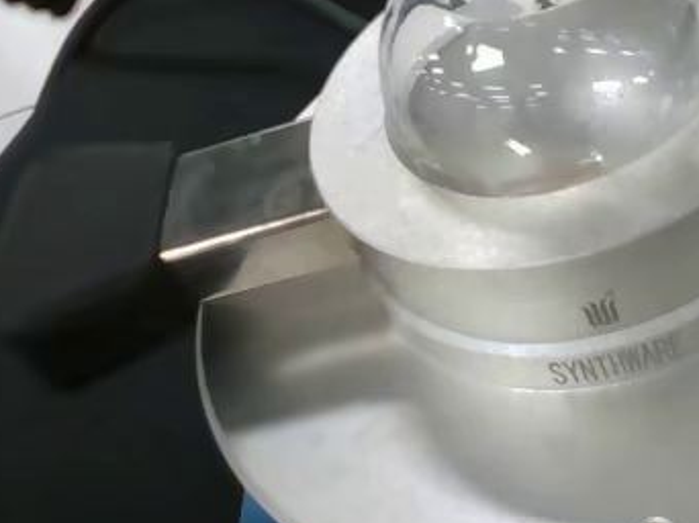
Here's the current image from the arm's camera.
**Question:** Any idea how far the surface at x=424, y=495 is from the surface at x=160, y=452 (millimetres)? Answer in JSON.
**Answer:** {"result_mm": 147}

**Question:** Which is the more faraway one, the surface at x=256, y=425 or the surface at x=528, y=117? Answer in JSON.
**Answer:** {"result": "surface at x=256, y=425"}

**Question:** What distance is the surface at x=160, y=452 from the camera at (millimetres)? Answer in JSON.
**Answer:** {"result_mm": 311}

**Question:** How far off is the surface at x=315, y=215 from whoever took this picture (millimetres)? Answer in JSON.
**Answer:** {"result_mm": 190}

